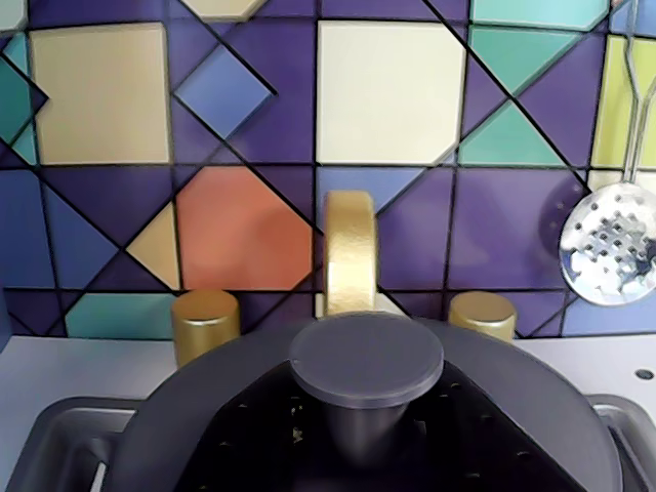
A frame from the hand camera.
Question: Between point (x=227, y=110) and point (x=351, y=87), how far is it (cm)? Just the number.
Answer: 4.7

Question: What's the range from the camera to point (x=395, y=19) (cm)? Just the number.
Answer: 24.3

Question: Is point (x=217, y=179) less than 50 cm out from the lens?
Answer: Yes.

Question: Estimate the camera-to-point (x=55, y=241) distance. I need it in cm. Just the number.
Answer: 27.0

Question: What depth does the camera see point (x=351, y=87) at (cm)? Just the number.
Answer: 25.1

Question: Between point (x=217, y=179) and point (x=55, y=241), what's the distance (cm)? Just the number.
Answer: 7.4

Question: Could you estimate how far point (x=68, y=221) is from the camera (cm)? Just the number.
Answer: 26.7

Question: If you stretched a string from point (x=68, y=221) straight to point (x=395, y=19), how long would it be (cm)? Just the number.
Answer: 15.2

